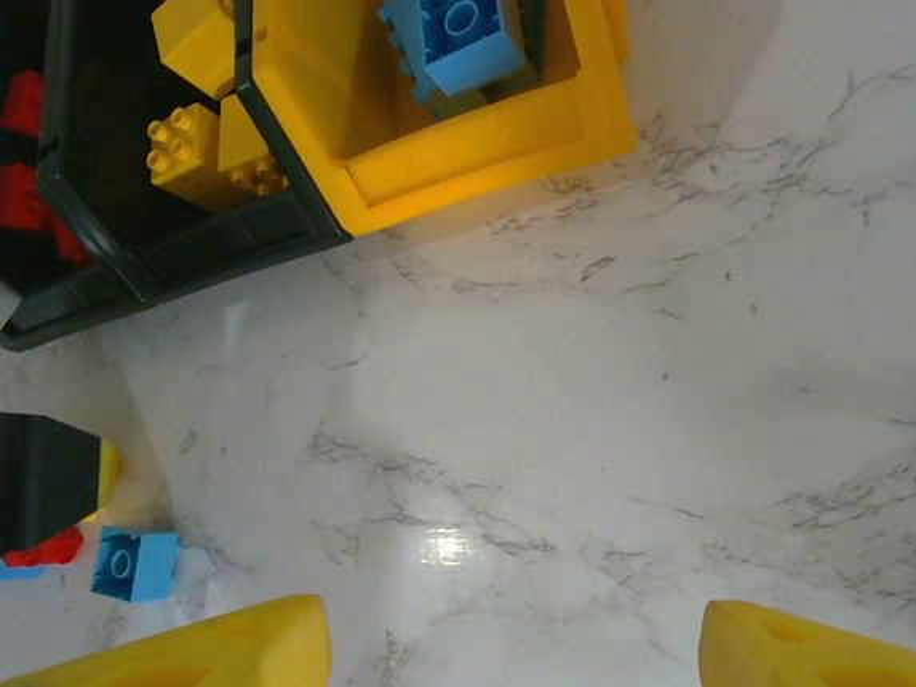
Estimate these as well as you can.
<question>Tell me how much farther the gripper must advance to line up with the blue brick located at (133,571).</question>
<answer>0.160m</answer>
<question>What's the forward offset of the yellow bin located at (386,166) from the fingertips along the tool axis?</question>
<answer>0.179m</answer>
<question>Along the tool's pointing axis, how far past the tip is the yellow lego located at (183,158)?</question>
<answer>0.238m</answer>
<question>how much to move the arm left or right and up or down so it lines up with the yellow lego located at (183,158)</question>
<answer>left 0.156m; up 0.048m</answer>
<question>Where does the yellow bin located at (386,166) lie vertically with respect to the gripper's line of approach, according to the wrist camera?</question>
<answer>up 0.049m</answer>
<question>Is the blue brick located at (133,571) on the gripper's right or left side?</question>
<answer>left</answer>
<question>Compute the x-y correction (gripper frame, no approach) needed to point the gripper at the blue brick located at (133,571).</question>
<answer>left 0.181m; down 0.129m</answer>
